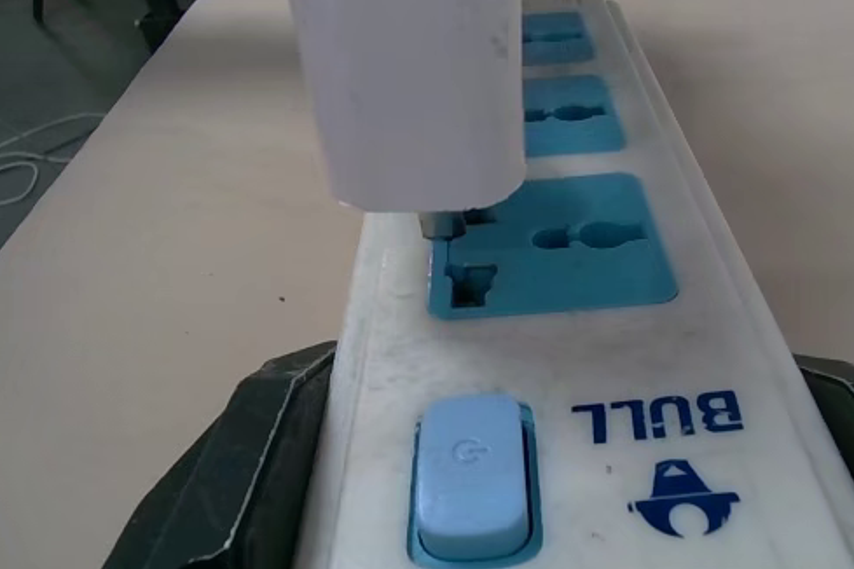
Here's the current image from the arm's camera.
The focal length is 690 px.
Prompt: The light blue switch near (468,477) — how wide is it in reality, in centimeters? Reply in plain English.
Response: From the image, the width of the light blue switch near (468,477) is estimated at 1.1 cm.

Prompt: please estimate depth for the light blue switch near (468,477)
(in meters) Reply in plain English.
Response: Relative to the camera, the light blue switch near (468,477) sits at a depth of 0.066 m.

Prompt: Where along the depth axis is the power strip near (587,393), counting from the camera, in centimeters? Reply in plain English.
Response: From where the picture was taken, the power strip near (587,393) is about 7.5 cm away.

